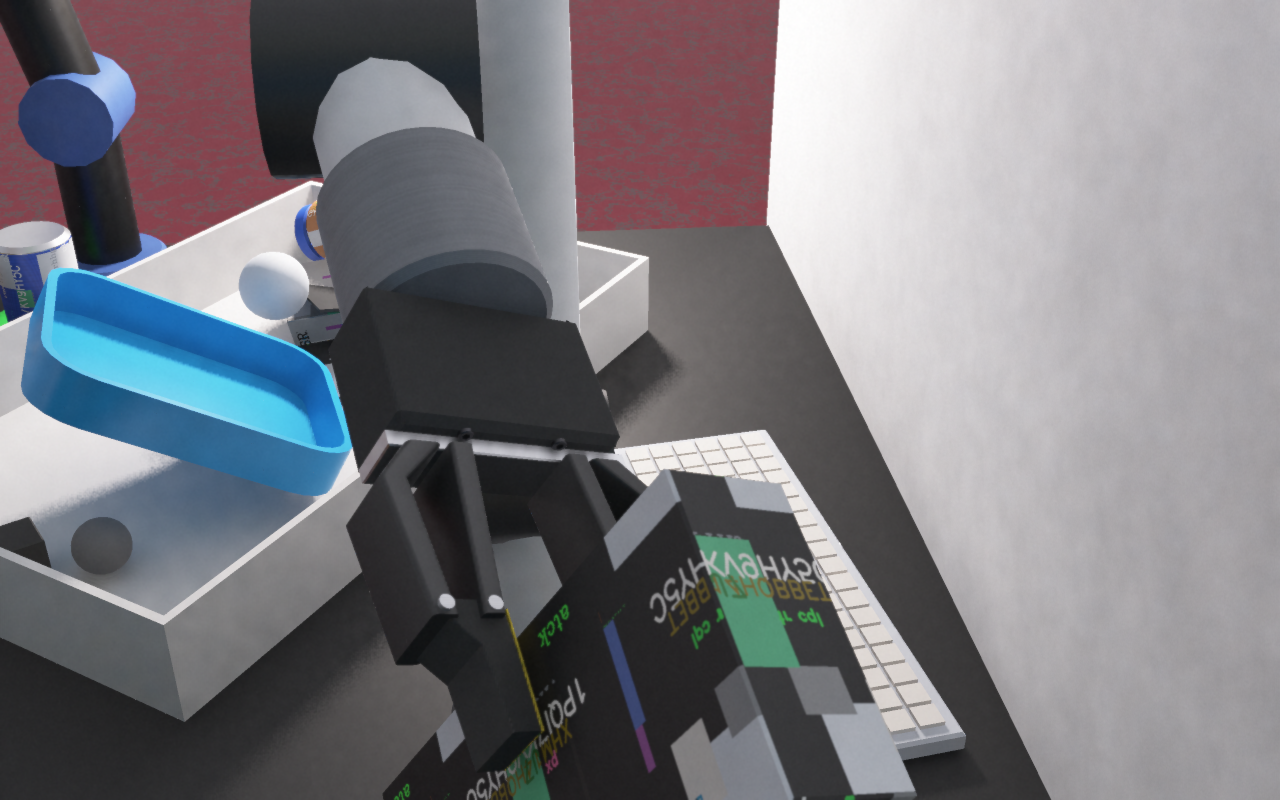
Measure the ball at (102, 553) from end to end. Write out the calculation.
Physical span ≈ 3.9 cm
Edges: (102, 517), (102, 574)
Span in pixels = 574 - 517 = 57 px
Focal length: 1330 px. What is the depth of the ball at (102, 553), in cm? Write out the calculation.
Distance = focal length × physical span / span in pixels = 1330 × 3.9 / 57 = 91.0 cm
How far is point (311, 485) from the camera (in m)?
0.950
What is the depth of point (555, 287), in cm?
64.0
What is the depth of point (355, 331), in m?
0.419
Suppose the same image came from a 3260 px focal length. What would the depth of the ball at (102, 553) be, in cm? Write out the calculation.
Distance = focal length × physical span / span in pixels = 3260 × 3.9 / 57 = 223.1 cm
